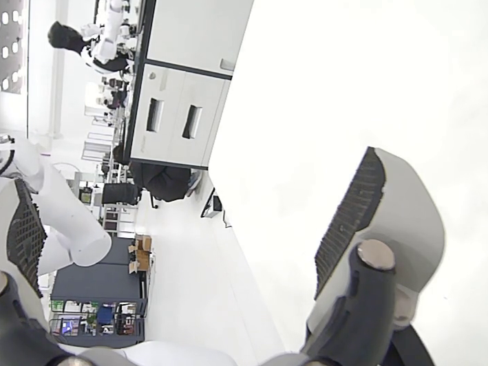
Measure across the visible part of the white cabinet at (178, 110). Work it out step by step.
Actual span ≈ 35.2 cm
Edge pixels: (168, 165), (187, 70)
Span in the image = sqrt((187 - 168)^2 + (165 - 70)^2) = 97 px
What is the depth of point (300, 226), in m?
0.466
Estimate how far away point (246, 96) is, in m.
0.726
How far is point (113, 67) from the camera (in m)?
2.241
